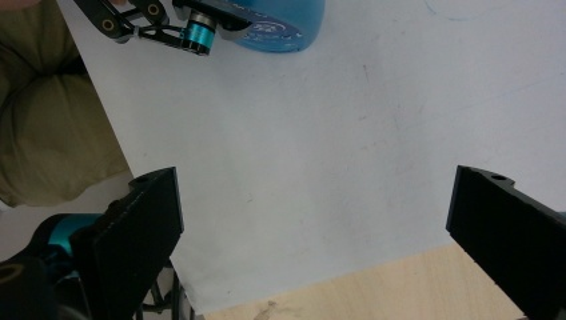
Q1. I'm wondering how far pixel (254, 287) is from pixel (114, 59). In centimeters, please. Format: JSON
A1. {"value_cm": 25.6}

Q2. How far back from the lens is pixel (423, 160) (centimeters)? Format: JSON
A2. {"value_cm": 26.8}

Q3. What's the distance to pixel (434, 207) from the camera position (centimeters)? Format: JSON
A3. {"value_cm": 27.5}

